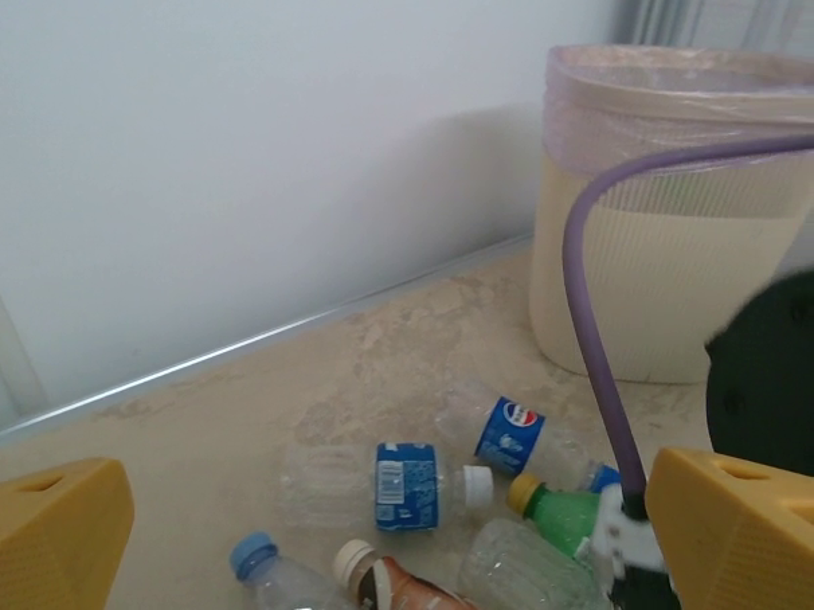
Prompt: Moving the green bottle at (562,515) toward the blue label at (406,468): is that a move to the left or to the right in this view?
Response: left

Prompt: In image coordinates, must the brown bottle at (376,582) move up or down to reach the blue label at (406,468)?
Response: up

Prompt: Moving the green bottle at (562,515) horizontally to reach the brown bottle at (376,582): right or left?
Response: left

